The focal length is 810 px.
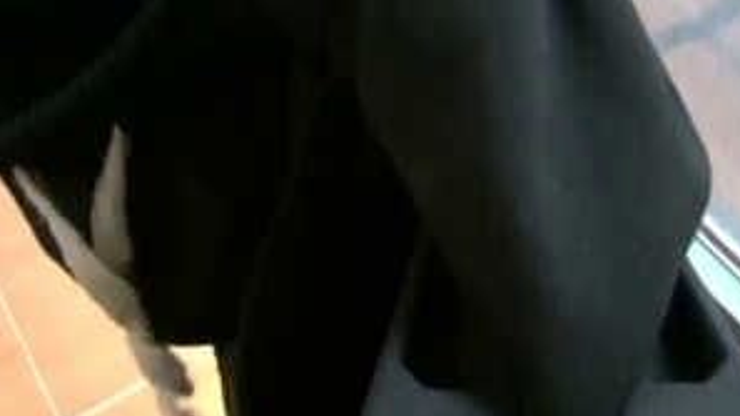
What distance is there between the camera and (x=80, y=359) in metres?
1.285

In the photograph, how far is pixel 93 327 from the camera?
4.299 ft

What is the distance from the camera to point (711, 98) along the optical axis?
1.217 metres

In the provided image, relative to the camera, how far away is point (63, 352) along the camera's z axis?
1.289 m

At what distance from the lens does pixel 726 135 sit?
1.225m

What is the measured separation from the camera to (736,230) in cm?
131.4
